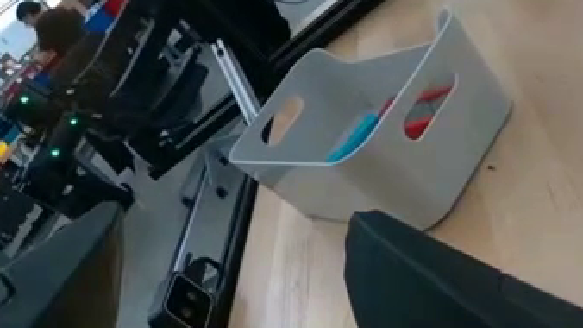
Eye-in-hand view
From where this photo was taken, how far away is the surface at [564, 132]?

36.4 cm

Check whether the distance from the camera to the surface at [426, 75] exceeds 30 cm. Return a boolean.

true

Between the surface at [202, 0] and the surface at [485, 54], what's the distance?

41.2 cm

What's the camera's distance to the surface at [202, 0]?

75.6 cm

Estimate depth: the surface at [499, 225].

34.9 cm

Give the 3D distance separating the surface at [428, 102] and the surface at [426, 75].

2.1 cm

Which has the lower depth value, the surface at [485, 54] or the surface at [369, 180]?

the surface at [369, 180]

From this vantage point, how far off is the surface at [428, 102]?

37.5 cm

